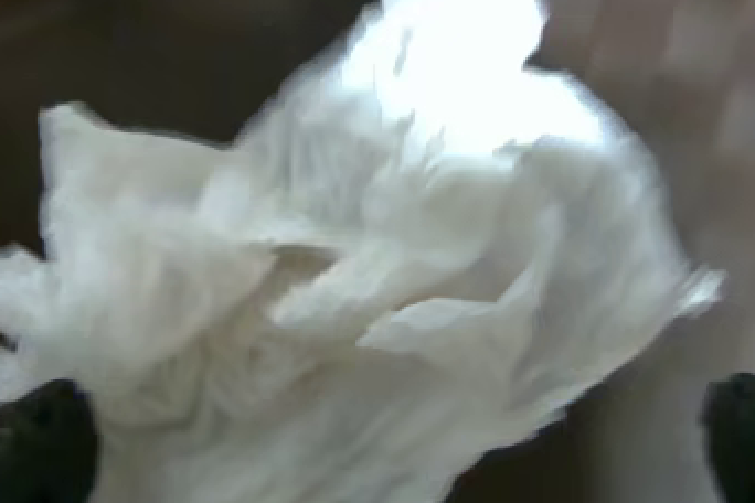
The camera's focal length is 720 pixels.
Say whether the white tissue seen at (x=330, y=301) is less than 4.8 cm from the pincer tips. yes
